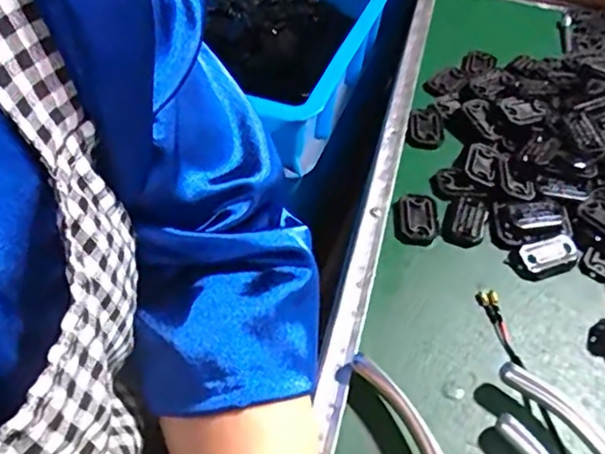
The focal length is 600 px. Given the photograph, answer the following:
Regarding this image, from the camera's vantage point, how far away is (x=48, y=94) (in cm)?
19.0

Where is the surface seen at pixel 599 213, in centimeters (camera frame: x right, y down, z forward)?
(21.5, -0.9, 43.2)

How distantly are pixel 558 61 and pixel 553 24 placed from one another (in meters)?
0.090

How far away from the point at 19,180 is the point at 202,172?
0.086 metres

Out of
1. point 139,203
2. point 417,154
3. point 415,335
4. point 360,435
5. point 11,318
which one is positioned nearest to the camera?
point 11,318

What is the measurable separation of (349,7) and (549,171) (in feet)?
1.805

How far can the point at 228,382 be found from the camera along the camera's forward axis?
0.840 feet

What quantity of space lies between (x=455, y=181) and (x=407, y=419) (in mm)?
197

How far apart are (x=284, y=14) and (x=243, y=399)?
808mm

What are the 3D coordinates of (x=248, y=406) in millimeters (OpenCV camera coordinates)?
(-23, 76, 254)

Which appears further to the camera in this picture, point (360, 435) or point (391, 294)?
point (391, 294)

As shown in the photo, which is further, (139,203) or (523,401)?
(523,401)

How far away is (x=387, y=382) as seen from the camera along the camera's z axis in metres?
0.330

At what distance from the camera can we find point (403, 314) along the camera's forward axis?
382 millimetres

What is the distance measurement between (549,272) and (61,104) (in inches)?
13.20

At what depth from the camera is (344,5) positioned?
0.907 metres

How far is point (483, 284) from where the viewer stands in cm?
39.9

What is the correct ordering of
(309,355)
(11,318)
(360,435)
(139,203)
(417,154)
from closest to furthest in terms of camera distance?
1. (11,318)
2. (139,203)
3. (309,355)
4. (360,435)
5. (417,154)

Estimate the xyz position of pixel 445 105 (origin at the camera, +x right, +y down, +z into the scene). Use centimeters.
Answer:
(12.2, -10.4, 51.1)

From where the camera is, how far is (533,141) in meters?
0.462

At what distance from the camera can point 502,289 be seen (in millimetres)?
400

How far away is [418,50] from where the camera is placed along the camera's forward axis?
0.574m

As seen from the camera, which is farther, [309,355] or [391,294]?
[391,294]
